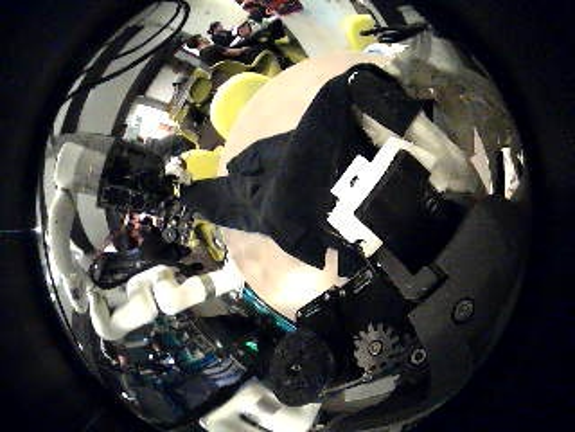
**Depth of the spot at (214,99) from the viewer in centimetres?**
53.1 cm

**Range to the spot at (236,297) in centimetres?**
51.9 cm

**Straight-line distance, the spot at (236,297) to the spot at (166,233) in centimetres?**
44.8 cm

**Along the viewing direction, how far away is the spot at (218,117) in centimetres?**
57.2 cm

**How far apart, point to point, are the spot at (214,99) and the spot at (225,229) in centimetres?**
67.4 cm

